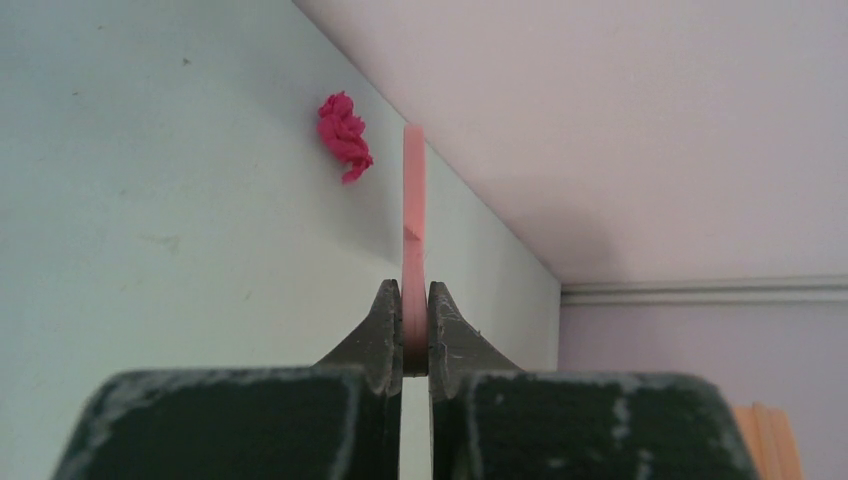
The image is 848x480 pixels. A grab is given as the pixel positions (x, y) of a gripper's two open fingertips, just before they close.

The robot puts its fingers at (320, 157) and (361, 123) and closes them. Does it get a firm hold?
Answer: Yes

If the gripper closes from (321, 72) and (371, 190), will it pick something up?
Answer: Yes

